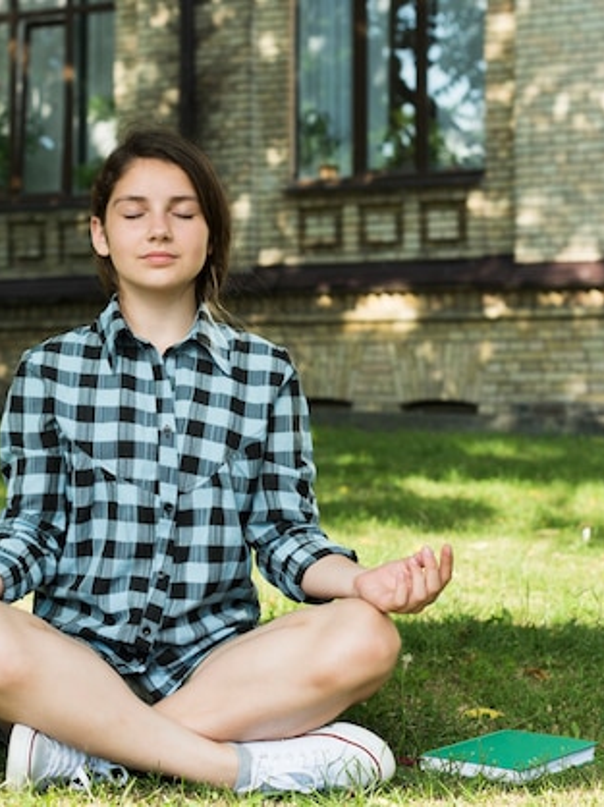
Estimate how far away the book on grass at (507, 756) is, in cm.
337.9
